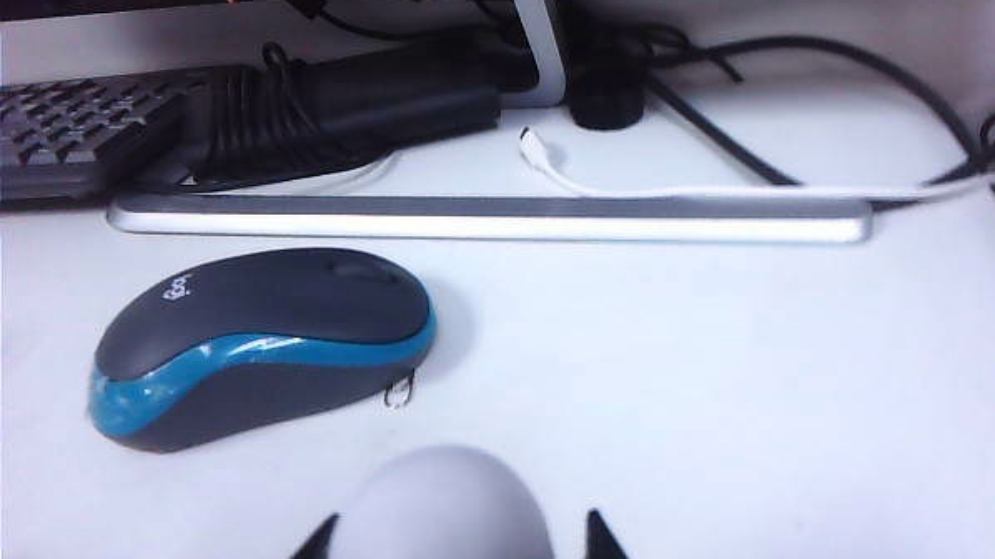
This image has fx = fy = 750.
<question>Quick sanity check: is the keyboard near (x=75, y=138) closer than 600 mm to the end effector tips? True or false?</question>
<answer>true</answer>
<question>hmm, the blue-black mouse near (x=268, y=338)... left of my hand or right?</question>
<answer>left</answer>
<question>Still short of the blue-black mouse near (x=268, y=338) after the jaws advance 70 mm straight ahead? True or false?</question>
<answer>true</answer>
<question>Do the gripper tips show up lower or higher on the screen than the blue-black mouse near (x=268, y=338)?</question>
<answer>lower</answer>
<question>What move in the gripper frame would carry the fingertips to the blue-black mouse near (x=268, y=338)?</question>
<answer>left by 66 mm; down by 49 mm; forward by 93 mm</answer>
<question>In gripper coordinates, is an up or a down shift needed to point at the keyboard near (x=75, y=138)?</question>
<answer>down</answer>
